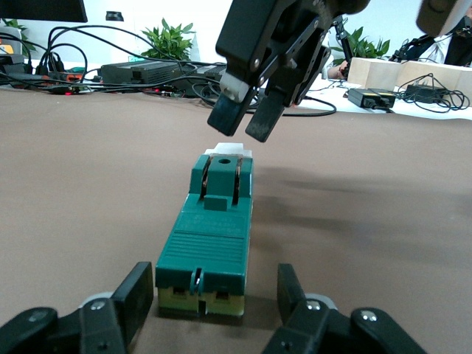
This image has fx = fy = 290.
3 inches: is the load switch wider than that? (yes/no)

no

